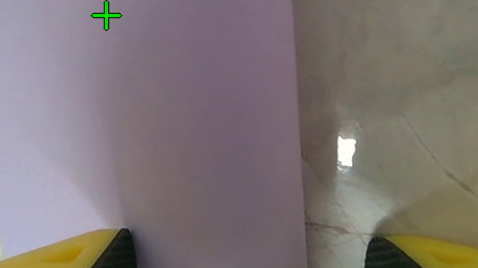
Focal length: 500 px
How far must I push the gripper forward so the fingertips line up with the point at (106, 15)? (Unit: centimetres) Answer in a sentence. Measured along the approach axis, the fingertips are short of the point at (106, 15) by 1.6 cm.
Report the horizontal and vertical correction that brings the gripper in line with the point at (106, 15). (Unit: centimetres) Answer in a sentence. Lining up the fingers on the point at (106, 15) means moving them 2.7 cm left and 4.2 cm up.
